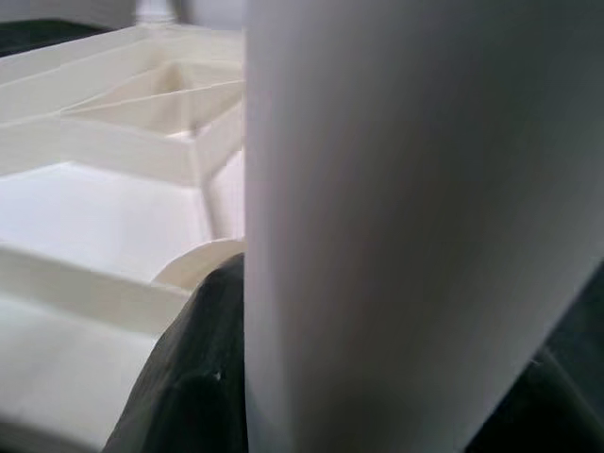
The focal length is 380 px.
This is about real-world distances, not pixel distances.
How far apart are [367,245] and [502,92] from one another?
2.5 cm

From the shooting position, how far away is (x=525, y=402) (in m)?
0.061

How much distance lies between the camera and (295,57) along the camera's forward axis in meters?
0.044

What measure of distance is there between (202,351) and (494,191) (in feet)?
0.154

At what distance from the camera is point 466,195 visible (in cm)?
4.9

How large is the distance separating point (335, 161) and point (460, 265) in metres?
0.022

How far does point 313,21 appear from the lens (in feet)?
0.148

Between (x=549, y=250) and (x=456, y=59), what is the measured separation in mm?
30

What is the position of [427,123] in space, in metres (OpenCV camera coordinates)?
(0.015, -0.012, 0.046)

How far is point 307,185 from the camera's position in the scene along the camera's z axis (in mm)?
54

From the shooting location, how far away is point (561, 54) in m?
0.042

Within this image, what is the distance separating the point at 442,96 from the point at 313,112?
1.6cm

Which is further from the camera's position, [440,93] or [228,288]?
[228,288]

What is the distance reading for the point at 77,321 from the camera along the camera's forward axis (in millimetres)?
152

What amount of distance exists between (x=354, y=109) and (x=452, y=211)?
18mm

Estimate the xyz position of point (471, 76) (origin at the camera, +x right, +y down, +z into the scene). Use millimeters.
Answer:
(20, -17, 44)

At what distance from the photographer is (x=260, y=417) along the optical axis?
0.203 feet

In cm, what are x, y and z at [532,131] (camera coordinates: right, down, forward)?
(2.8, -1.1, 4.5)

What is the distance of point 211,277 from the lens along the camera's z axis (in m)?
0.069

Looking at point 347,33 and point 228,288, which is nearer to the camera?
point 347,33

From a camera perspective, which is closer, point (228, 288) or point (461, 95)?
point (461, 95)
